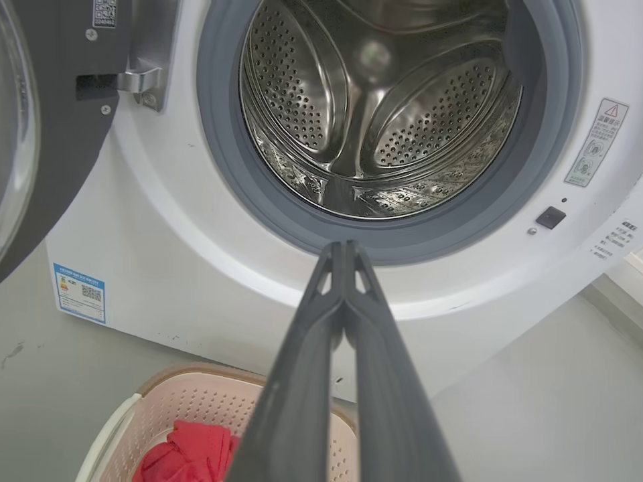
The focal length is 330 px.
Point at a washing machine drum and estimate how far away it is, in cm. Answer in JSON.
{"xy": [380, 101], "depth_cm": 65.3}
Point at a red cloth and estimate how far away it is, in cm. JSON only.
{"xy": [189, 459], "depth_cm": 39.3}
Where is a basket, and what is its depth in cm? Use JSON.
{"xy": [198, 392], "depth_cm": 42.2}
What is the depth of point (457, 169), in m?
0.662
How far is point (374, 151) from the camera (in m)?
0.717
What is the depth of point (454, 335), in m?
0.450
